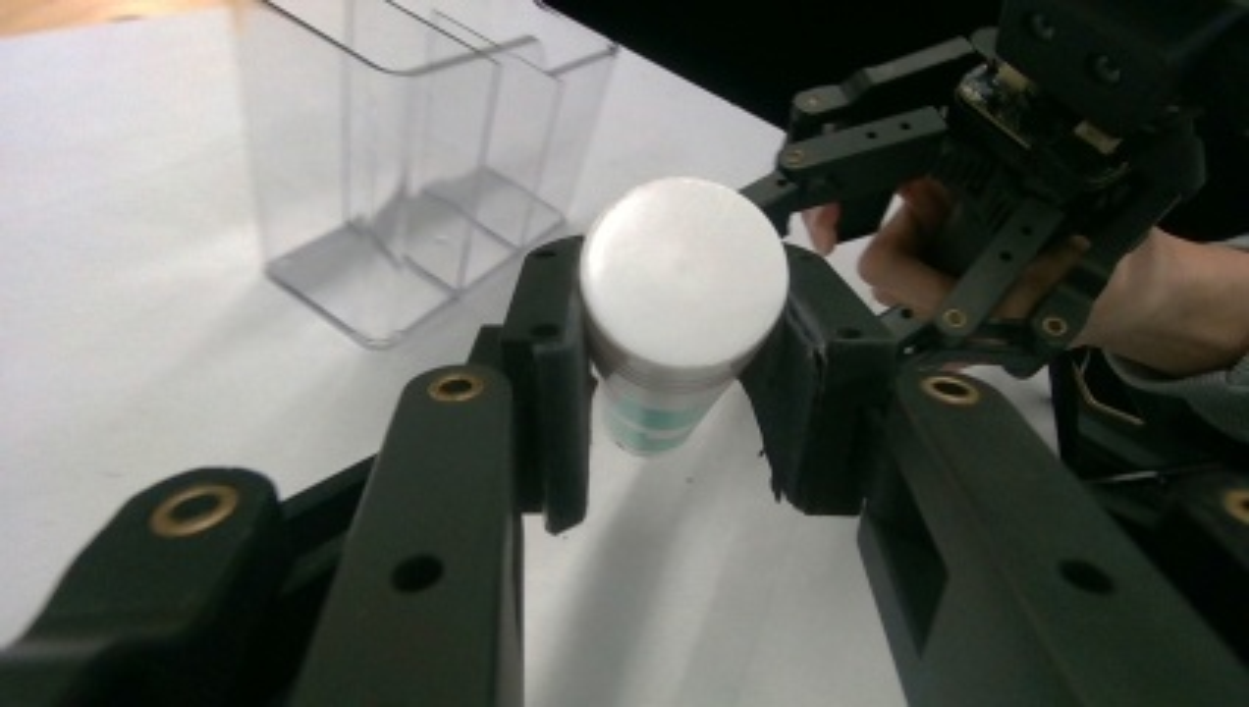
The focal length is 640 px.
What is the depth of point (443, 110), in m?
0.177
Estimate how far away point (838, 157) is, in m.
0.184
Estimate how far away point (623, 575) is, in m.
0.193
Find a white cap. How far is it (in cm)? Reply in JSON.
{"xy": [678, 281], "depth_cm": 9.3}
